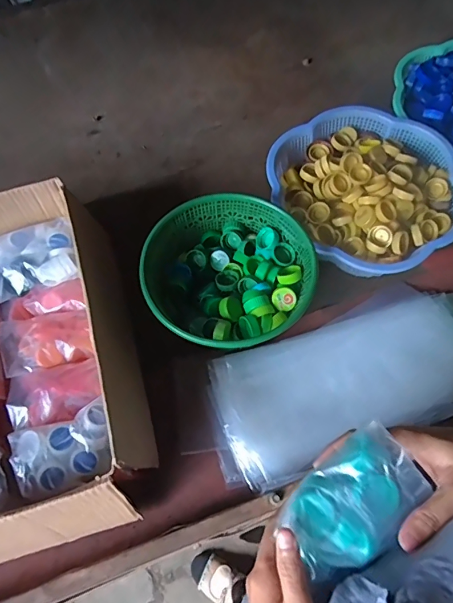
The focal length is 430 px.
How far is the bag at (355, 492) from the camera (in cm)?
29.5
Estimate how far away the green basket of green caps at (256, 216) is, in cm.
54.6
